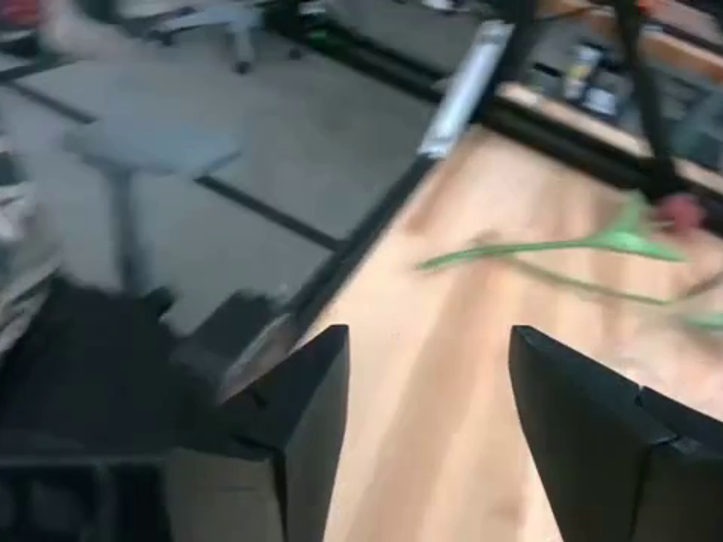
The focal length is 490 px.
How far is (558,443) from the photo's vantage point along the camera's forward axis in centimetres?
8.0

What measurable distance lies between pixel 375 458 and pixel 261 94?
2.17 m

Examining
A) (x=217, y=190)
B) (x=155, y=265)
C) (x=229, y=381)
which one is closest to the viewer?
(x=229, y=381)

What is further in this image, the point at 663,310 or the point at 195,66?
the point at 195,66

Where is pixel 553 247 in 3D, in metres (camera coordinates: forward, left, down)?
(0.398, -0.160, -0.020)

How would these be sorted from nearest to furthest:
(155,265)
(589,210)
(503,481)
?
1. (503,481)
2. (589,210)
3. (155,265)

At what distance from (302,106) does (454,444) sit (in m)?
2.12

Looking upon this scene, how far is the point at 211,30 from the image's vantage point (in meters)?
2.56

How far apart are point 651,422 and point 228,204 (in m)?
1.62

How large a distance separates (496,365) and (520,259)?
113 mm

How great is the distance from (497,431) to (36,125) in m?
1.92

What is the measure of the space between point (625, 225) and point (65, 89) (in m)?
2.06

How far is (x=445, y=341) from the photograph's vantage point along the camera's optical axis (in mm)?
299

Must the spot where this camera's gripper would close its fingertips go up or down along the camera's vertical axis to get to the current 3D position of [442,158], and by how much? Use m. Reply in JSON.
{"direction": "up", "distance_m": 0.124}

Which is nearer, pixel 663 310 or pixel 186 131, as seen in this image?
pixel 663 310

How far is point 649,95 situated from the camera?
0.45 meters

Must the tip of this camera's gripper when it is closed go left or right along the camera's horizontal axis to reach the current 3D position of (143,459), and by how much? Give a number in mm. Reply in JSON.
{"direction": "left", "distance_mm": 34}

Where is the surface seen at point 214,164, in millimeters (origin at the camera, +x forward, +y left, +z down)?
(1735, 507, -370)

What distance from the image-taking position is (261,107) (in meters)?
2.09

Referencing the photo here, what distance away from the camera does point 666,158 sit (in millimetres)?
473

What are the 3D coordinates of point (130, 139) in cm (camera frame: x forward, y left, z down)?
(173.8, 79.6, -45.6)

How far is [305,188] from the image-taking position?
174.5cm

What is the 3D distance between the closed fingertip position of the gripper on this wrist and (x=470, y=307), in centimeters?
22.4

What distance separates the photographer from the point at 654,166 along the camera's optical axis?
1.583 feet

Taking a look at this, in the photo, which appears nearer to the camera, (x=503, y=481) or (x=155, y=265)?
(x=503, y=481)

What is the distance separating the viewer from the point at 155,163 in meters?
1.67

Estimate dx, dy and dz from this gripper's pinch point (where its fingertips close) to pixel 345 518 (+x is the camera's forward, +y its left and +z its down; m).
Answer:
(0.105, 0.025, 0.090)
